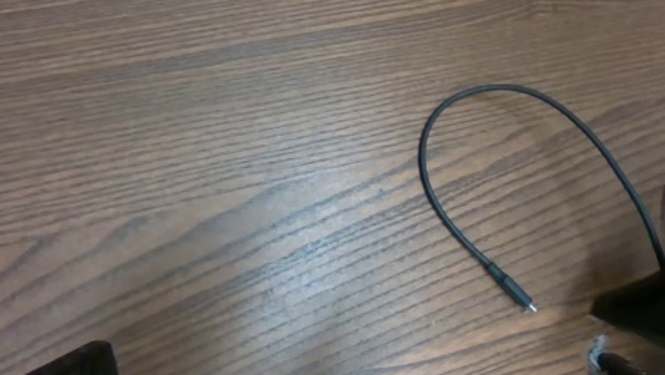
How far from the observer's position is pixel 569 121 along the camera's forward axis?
13.33 inches

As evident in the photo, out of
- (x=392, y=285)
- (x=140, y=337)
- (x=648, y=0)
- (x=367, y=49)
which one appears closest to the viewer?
(x=140, y=337)

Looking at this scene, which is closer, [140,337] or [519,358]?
[140,337]

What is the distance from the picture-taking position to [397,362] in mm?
283

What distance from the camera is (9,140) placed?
0.902ft

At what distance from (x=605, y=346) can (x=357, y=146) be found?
213 mm

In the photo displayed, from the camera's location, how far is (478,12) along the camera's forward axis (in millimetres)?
345

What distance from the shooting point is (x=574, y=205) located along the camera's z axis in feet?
1.06

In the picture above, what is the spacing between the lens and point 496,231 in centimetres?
31.1

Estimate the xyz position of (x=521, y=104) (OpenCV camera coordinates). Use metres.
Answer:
(0.134, -0.059, 0.335)

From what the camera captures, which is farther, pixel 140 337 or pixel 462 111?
pixel 462 111

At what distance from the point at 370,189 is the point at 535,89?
0.481 ft

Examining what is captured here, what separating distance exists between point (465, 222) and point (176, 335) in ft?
0.62

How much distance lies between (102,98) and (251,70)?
8.8 centimetres

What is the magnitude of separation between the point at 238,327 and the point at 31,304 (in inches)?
4.24

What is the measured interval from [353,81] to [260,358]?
0.592 ft

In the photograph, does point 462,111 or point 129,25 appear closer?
point 129,25

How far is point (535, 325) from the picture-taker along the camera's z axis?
302 mm

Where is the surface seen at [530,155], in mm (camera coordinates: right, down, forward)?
(138, -22, 327)

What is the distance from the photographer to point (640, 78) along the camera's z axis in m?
0.36

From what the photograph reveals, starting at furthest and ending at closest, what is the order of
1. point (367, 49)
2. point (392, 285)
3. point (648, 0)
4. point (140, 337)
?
1. point (648, 0)
2. point (367, 49)
3. point (392, 285)
4. point (140, 337)

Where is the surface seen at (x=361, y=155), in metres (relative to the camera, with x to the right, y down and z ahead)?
(0.019, -0.020, 0.307)

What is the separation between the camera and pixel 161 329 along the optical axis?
26.6 cm
